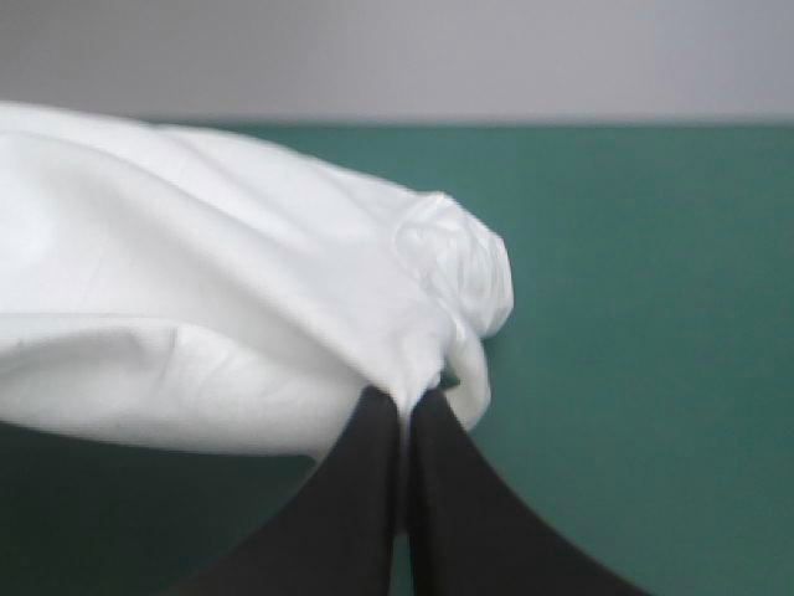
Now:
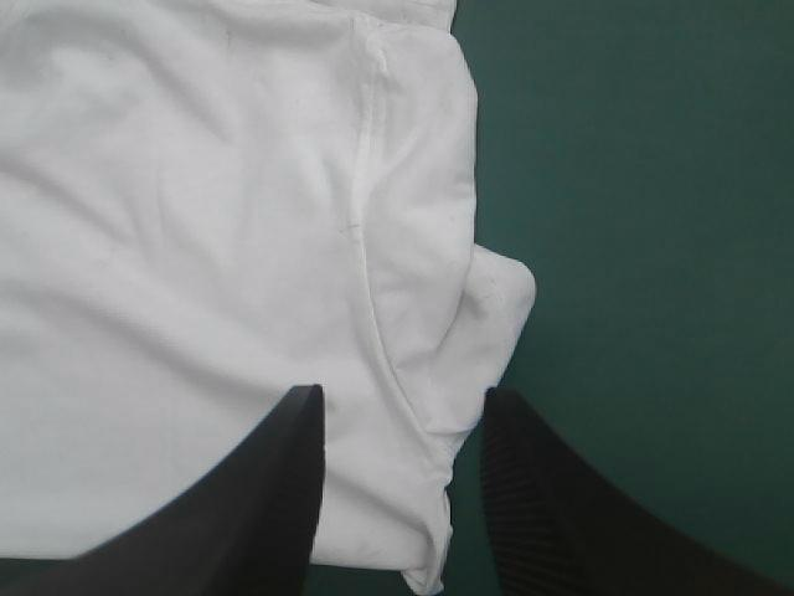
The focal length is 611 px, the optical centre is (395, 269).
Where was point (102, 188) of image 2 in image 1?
out of view
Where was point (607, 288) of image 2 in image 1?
out of view
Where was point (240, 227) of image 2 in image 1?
out of view
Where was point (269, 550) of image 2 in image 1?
on the gripper
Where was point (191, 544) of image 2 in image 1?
on the gripper
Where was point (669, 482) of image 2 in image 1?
out of view
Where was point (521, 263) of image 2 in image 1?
out of view
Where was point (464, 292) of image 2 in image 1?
out of view
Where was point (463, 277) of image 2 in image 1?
out of view
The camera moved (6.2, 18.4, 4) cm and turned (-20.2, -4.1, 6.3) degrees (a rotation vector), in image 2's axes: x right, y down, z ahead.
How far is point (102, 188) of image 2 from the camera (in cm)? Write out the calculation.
Match in image 1: out of view, so can't triangulate
Depth ≈ 34.0 cm
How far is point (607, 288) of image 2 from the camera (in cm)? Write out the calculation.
Match in image 1: out of view, so can't triangulate
Depth ≈ 30.8 cm
